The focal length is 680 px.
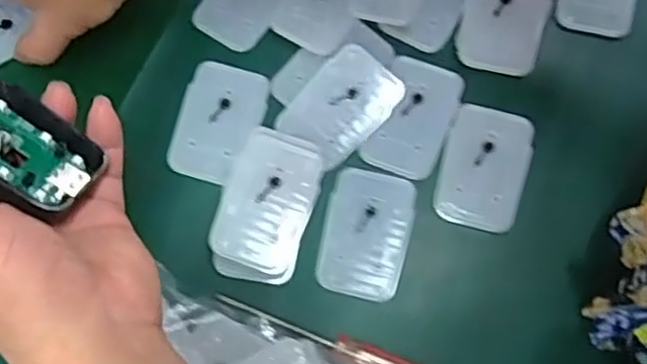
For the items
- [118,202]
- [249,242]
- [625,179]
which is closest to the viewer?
[118,202]

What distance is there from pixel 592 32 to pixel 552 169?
95 mm

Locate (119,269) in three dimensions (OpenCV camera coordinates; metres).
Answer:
(-0.076, 0.033, 0.253)

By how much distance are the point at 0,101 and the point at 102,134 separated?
43mm

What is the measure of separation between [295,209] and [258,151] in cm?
3.9

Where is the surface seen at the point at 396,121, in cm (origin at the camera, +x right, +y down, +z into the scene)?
(4.2, -3.5, 39.3)

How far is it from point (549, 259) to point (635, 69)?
13.9 cm

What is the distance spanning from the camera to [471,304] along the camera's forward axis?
48.6 centimetres

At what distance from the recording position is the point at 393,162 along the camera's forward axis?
0.39 metres

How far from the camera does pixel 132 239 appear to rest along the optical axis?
277mm

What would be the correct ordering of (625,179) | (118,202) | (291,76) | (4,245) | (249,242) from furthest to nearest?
(625,179) > (291,76) > (249,242) > (118,202) > (4,245)

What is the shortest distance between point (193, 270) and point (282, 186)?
7.1 centimetres

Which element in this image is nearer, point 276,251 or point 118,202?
point 118,202

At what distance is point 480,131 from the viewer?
392 millimetres

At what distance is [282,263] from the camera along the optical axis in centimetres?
36.0

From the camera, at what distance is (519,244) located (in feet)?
1.56

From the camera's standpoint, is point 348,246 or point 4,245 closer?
point 4,245

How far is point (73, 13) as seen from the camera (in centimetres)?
36.9

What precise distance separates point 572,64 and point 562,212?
10.2 centimetres

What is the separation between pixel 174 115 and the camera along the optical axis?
0.40 meters

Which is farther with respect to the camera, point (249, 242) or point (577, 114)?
point (577, 114)

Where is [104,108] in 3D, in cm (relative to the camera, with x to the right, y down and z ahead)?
(-9.2, -3.1, 28.5)

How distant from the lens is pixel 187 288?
0.38 meters
